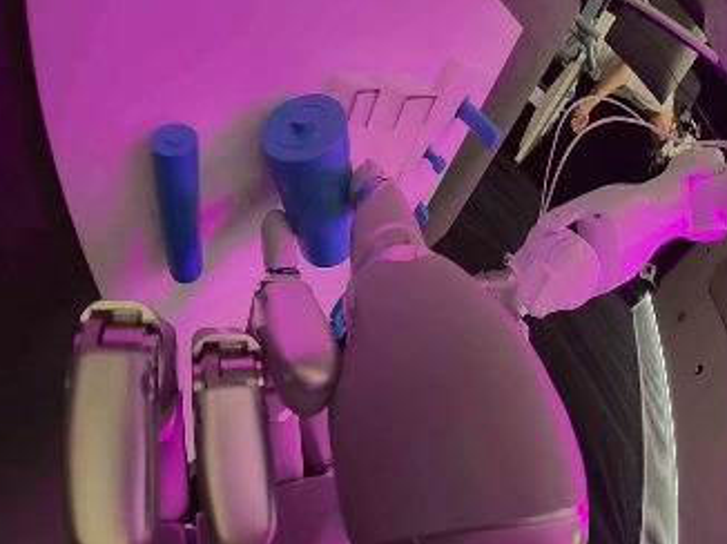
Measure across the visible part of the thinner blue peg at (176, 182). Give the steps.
Real span ≈ 4.8 cm
Edges: (173, 126), (183, 281)
Apparent span = √((183 − 173)² + (281 − 126)²) = 155 px
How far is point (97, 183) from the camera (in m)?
0.069
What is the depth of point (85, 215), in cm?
7.1
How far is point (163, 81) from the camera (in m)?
0.068
